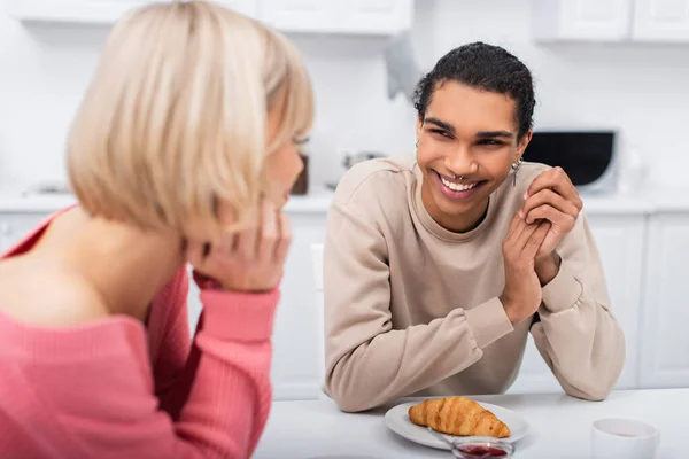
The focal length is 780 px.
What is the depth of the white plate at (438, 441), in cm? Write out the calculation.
Edge pixels: (386, 426), (528, 426)
Actual span: about 20.2 cm
Span in pixels = 528 - 386 = 142 px
Depth = focal length * actual span / span in pixels = 780 * 20.2 / 142 = 111.0 cm
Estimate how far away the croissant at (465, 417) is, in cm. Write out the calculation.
Edge pixels: (409, 419), (506, 425)
Actual span: about 13.5 cm
Span in pixels = sqrt((506 - 409)^2 + (425 - 419)^2) = 97 px
Depth = focal length * actual span / span in pixels = 780 * 13.5 / 97 = 108.6 cm
